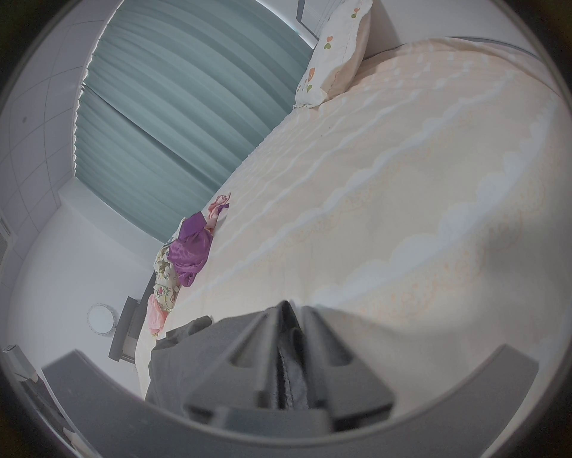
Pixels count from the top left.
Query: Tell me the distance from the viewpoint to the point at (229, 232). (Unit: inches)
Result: Approximately 11.7 in.
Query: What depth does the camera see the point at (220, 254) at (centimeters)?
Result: It's roughly 26.8 cm from the lens.
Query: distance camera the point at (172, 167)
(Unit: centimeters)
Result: 139.3 cm, roughly.
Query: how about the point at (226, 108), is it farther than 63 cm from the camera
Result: yes
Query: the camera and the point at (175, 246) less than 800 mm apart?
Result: yes
